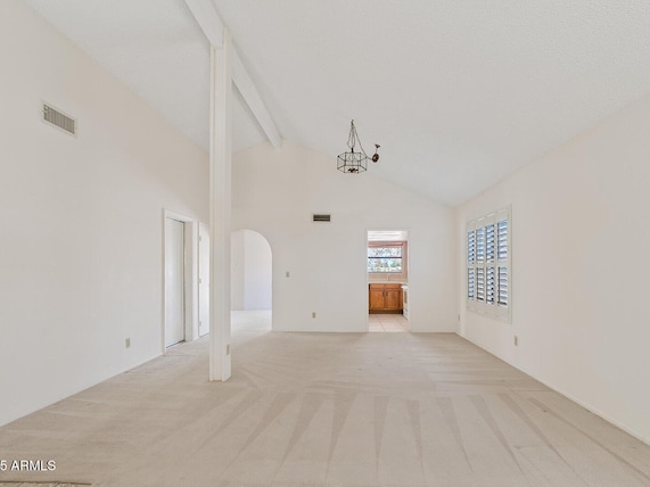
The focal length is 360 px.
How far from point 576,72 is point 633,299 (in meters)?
1.62

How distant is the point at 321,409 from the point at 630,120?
3.23 meters

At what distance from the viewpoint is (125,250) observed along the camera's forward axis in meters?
4.30

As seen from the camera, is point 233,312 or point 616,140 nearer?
point 616,140

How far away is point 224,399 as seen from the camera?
328 cm

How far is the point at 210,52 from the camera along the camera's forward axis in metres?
4.02

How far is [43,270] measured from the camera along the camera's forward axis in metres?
3.19

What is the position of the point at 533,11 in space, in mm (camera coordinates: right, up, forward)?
(1210, 1344, 2026)

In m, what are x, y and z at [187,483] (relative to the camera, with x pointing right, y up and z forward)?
(-0.76, -1.33, 2.01)

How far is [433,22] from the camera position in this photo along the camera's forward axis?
244 cm

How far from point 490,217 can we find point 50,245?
511cm

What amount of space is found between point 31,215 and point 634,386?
480 cm

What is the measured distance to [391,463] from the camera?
7.10ft

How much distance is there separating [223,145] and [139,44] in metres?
1.27

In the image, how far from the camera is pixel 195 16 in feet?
10.9

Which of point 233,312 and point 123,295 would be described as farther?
point 233,312

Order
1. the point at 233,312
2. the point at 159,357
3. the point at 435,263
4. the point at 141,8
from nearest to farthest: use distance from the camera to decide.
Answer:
the point at 141,8, the point at 159,357, the point at 435,263, the point at 233,312

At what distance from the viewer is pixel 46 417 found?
9.66ft

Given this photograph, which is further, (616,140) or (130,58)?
(130,58)

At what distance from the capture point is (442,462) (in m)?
2.17

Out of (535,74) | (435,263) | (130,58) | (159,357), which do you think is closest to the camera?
(535,74)

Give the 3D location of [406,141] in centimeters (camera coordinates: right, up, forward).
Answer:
(107, 132, 459)

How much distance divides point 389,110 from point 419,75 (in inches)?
33.5
